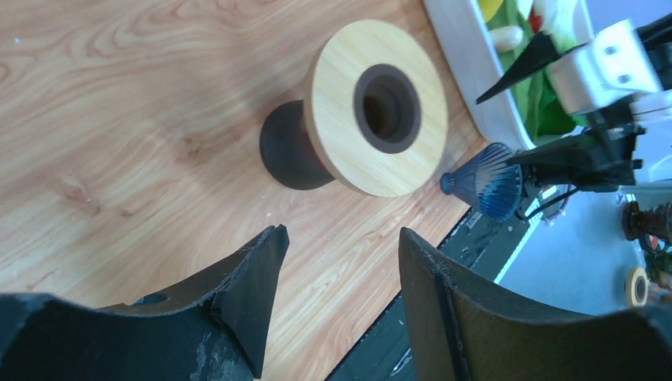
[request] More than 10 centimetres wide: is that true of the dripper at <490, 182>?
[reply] No
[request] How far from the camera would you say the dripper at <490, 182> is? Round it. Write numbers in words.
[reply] Forty-four centimetres
